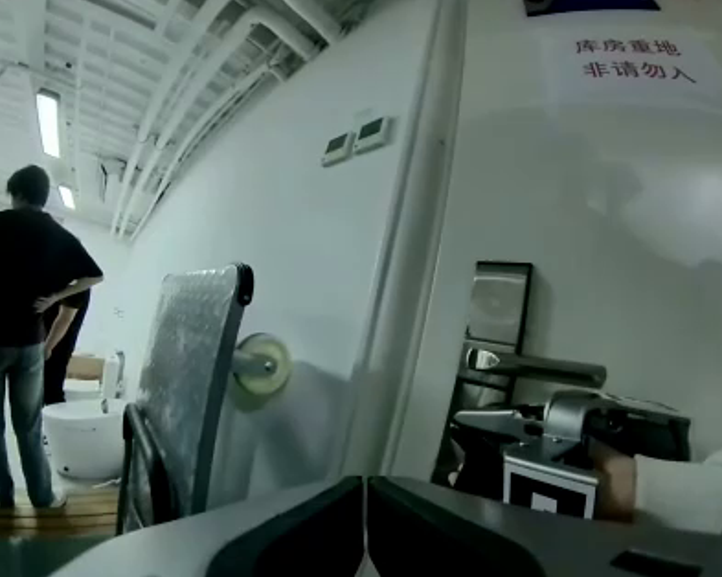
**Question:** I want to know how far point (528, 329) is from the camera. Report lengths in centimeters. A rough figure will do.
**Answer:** 29 cm

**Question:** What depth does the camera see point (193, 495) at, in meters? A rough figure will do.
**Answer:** 0.34 m

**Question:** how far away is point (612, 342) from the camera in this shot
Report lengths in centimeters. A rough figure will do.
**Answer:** 23 cm

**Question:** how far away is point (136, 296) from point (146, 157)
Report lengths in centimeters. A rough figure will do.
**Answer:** 134 cm

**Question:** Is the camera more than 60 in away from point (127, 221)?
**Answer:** yep

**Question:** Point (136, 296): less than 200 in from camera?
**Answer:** yep

